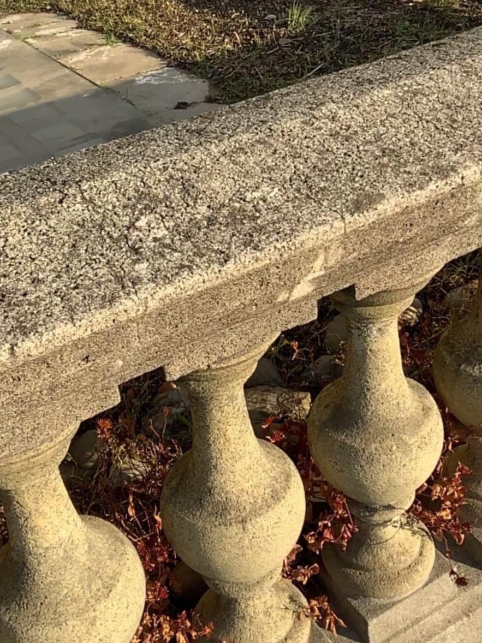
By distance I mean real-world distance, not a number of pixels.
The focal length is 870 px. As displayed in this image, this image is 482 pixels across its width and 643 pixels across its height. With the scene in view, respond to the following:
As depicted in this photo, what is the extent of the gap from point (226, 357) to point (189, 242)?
0.23 metres

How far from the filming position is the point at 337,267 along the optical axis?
3.04 feet

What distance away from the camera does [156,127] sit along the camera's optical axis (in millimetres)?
1018

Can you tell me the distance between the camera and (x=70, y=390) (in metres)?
0.84

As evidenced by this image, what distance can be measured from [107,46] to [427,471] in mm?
3420

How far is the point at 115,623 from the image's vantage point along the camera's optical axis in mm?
1082

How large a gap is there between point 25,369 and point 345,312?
21.3 inches

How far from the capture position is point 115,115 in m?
3.44

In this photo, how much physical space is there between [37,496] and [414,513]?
653mm

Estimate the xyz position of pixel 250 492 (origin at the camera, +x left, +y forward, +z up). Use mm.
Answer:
(-13, 1153, -227)

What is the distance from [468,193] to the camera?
94 cm

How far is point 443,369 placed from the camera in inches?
55.6

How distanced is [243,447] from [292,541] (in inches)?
7.2

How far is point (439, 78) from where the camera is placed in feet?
3.45

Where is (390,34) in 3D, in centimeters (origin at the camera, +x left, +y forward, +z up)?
(-67, 386, 128)

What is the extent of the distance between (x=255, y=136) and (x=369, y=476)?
56 centimetres

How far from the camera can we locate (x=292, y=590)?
137cm

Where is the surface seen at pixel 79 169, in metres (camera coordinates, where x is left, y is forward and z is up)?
(0.17, 0.93, 0.16)
